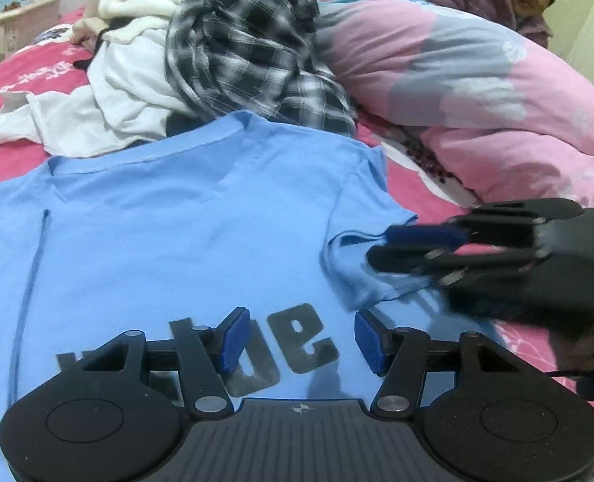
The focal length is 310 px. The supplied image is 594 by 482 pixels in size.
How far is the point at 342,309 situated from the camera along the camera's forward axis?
215mm

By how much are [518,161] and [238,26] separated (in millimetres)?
401

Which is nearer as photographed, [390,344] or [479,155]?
[390,344]

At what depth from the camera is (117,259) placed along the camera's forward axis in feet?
0.611

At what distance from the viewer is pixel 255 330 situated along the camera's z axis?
0.188 metres

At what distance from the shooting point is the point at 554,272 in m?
0.099

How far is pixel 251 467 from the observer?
1.67 inches

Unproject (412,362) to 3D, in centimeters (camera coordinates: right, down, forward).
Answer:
(3.2, 3.4, 7.6)

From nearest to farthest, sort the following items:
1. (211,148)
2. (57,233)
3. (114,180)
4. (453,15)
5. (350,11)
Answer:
(57,233) < (114,180) < (211,148) < (453,15) < (350,11)

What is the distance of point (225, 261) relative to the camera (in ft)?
0.708

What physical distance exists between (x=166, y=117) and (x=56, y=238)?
174 millimetres

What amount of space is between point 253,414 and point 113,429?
0.030 metres

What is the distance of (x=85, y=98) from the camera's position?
0.866 feet

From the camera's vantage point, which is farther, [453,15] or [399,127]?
[399,127]

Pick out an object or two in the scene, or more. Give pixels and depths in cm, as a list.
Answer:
- bed (421, 186): 40.3 cm
- blue T-shirt (186, 236): 22.0 cm
- black-and-white plaid shirt (252, 51): 34.5 cm
- pink-and-grey duvet (466, 92): 32.6 cm

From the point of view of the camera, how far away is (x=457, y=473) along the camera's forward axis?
1.45 inches

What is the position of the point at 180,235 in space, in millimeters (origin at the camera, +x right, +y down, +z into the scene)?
(-86, -4, 218)

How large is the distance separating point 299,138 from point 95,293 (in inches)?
9.32
